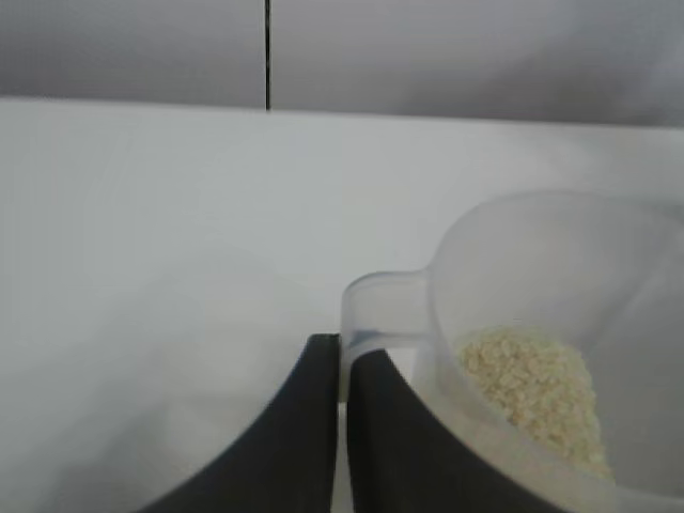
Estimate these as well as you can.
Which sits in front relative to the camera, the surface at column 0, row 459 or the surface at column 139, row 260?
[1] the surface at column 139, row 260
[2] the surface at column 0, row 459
2
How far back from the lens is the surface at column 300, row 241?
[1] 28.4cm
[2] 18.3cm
1
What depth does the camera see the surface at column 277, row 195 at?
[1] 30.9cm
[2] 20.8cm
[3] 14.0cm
1
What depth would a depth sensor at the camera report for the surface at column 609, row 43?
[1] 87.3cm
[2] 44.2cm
2
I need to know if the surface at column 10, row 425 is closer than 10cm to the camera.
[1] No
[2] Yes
1
